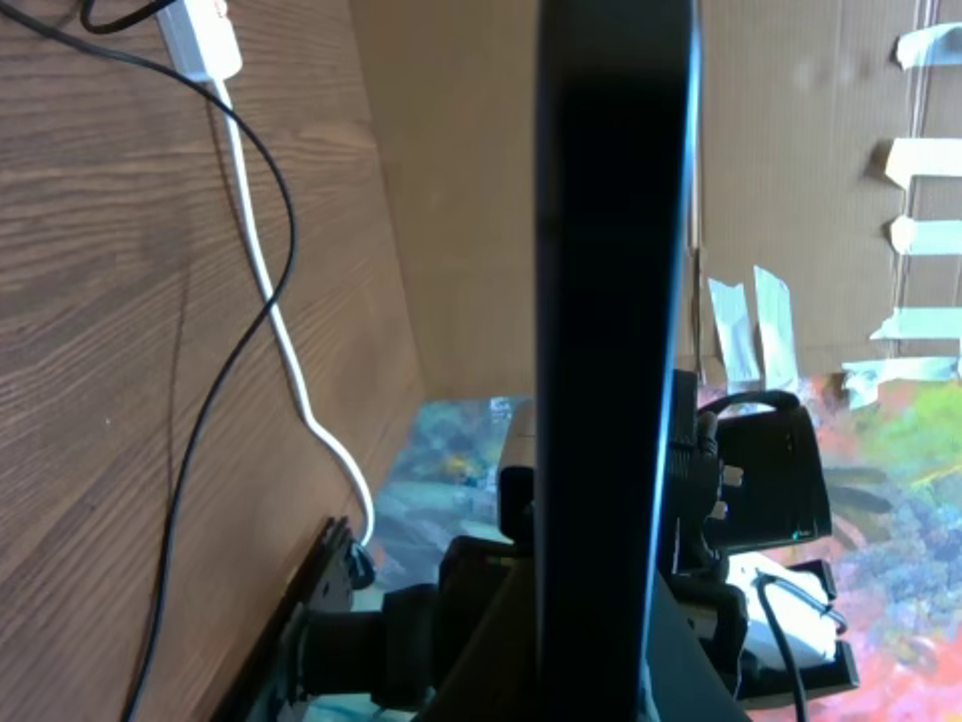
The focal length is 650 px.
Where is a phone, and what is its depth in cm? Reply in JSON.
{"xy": [616, 301], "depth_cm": 4.7}
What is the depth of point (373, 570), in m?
0.70
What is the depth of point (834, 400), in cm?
105.4
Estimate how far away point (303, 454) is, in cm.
61.4
